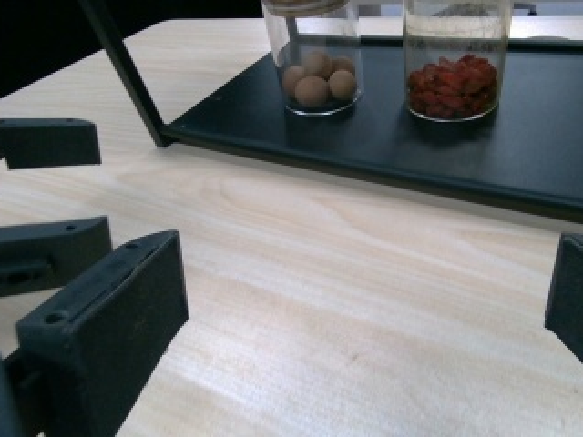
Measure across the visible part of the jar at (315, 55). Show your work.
True size ≈ 6.1 cm
Edge pixels: (274, 58), (359, 53)
Size in pixels = √((359 − 274)² + (58 − 53)²) = 85 px
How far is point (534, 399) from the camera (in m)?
0.14
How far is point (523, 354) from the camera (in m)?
0.15
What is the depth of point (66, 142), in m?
0.20
